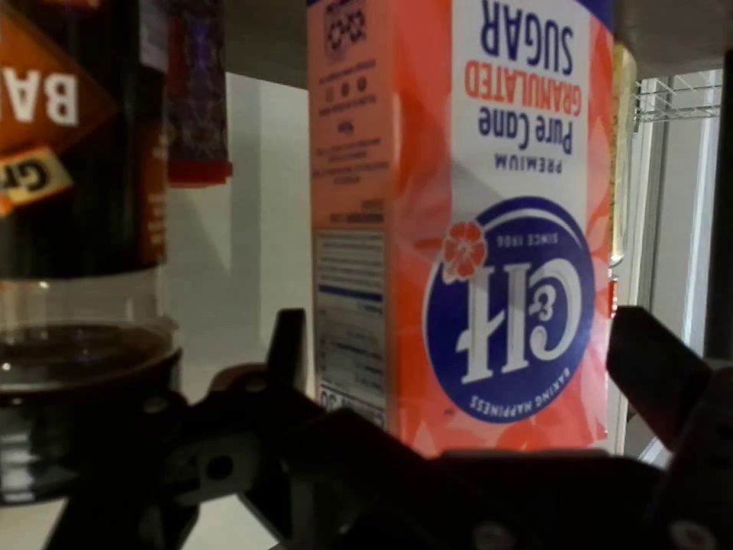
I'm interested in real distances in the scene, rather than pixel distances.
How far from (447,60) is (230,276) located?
0.416 metres

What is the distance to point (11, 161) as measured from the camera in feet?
0.299

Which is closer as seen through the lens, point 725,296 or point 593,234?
point 593,234

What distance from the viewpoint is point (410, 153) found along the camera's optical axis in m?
0.117

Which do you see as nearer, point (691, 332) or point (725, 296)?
point (725, 296)

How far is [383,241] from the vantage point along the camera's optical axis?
0.117 meters

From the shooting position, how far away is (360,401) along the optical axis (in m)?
0.126

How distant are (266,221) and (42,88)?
0.451 meters

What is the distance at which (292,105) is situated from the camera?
1.813ft

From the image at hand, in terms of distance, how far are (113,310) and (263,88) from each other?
0.457m

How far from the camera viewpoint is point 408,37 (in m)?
0.115

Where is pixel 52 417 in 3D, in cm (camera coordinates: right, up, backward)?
(-5.3, -2.4, -9.4)

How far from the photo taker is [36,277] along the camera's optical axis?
0.311 feet

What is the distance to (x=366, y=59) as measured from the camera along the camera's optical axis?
11.6 centimetres

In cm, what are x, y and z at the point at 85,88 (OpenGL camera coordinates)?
(-4.8, 3.2, -9.5)

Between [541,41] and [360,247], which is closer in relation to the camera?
[360,247]

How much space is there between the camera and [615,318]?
158 mm

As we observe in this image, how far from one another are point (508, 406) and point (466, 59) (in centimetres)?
8.5

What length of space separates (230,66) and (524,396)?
13.11 inches

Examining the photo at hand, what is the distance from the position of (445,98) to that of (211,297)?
0.407m

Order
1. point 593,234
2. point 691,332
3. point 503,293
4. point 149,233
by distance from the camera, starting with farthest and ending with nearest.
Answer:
point 691,332
point 593,234
point 503,293
point 149,233

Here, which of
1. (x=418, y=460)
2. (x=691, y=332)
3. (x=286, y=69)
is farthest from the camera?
(x=691, y=332)

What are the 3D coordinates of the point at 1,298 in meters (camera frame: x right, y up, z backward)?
(-0.061, -0.004, -0.093)
